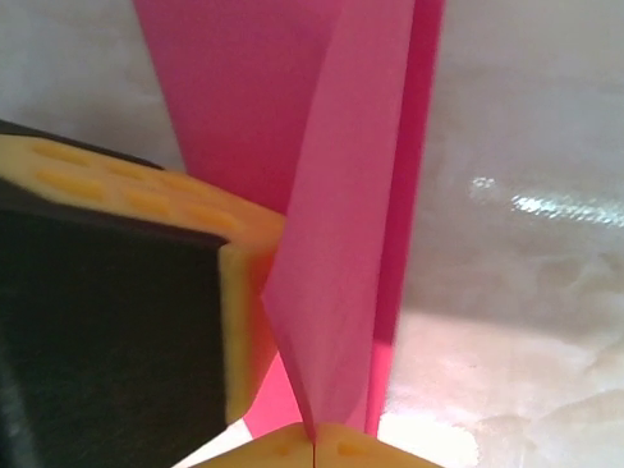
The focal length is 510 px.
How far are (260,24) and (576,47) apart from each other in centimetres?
6.6

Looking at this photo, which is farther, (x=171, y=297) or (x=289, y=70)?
(x=289, y=70)

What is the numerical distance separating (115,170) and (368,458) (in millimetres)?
66

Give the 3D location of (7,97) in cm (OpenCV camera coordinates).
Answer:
(-7.6, -3.4, 12.7)

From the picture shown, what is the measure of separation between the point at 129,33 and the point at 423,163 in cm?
7.4

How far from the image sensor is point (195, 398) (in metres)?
0.084

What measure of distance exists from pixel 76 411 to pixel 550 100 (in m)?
0.105

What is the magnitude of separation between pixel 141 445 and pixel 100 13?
97 mm

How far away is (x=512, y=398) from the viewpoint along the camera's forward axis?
0.393ft

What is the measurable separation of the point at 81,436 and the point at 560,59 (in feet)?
0.365

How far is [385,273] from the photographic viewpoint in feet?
0.381

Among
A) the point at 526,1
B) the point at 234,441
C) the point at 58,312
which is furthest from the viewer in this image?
the point at 234,441

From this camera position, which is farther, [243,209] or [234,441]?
[234,441]

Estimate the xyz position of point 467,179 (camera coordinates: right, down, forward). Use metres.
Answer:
(0.034, -0.012, 0.112)

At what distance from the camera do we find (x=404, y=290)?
0.119 metres

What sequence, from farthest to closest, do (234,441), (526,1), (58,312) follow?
(234,441) > (526,1) > (58,312)

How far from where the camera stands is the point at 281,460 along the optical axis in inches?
2.88

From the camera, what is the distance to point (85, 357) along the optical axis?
0.066 metres

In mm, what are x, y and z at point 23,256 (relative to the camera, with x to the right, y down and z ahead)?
(-33, 3, 58)

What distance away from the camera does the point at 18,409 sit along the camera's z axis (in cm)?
6.1

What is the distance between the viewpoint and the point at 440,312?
119 mm

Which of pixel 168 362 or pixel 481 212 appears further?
pixel 481 212

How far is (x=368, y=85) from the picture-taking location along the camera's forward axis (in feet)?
0.341
